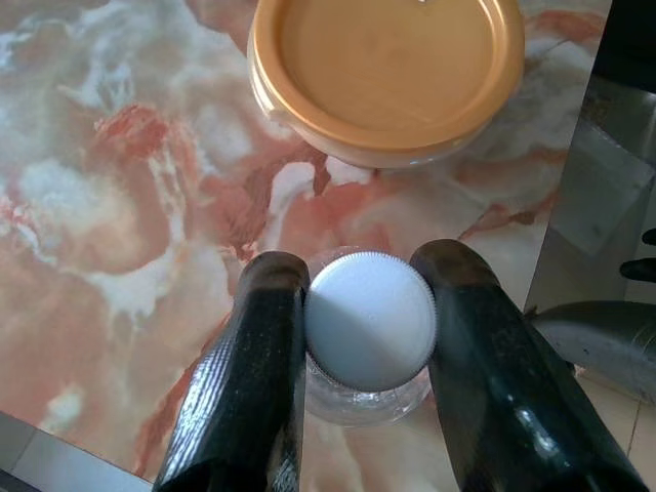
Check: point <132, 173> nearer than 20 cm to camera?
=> No
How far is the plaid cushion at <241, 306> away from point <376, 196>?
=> I can't tell, because I don't see any plaid cushion.
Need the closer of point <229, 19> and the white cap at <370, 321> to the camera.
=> The white cap at <370, 321>
